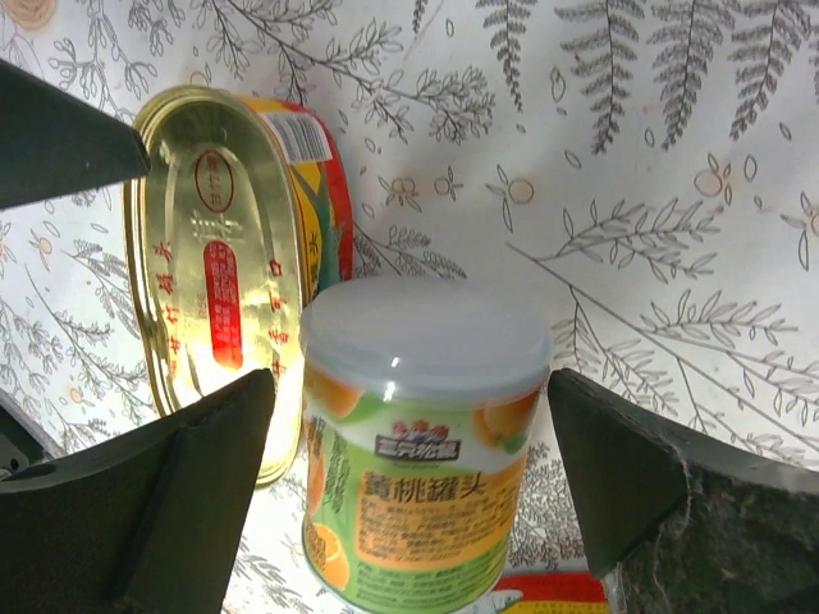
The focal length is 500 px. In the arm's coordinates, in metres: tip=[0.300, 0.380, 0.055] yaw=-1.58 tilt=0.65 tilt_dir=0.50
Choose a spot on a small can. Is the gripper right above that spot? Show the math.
Small can: pixel (428, 370)
Going straight down, the gripper lands at: (411, 375)
Gap right in the picture ≈ 0.013 m
Gap up in the picture ≈ 0.012 m
Picture right, in the arm's axes = (cos(yaw), sin(yaw)) = (cos(-1.58), sin(-1.58)) = (-0.009, -1.000)
Picture up, in the arm's axes = (-sin(yaw), cos(yaw)) = (1.000, -0.009)
Move = gap right × picture right + gap up × picture up = 0.013 × (-0.009, -1.000) + 0.012 × (1.000, -0.009) = (0.012, -0.013) m
Goal = tip + move = (0.300, 0.380) + (0.012, -0.013) = (0.312, 0.367) m
Distance to move = √(0.012² + (-0.013)²) = 0.018 m
Lined up (within 0.02 m)? 0.018 < 0.02, so yes
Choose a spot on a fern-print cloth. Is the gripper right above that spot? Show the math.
Fern-print cloth: pixel (604, 160)
Going straight down, the gripper lands at: (411, 375)
Gap right in the picture ≈ 0.047 m
Gap up in the picture ≈ 0.060 m
Picture right, in the arm's axes = (cos(yaw), sin(yaw)) = (cos(-1.58), sin(-1.58)) = (-0.009, -1.000)
Picture up, in the arm's axes = (-sin(yaw), cos(yaw)) = (1.000, -0.009)
Move = gap right × picture right + gap up × picture up = 0.047 × (-0.009, -1.000) + 0.060 × (1.000, -0.009) = (0.060, -0.048) m
Goal = tip + move = (0.300, 0.380) + (0.060, -0.048) = (0.360, 0.332) m
Distance to move = √(0.060² + (-0.048)²) = 0.077 m
Lined up (within 0.02 m)? 0.077 ≥ 0.02, so no
